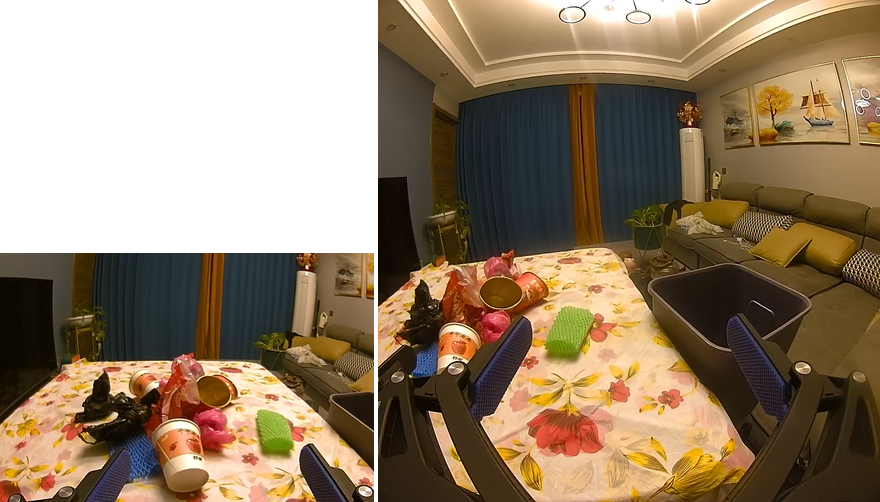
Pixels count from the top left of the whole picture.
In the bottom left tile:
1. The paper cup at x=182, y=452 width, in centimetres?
approximately 6 cm
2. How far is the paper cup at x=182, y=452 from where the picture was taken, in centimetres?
approximately 24 cm
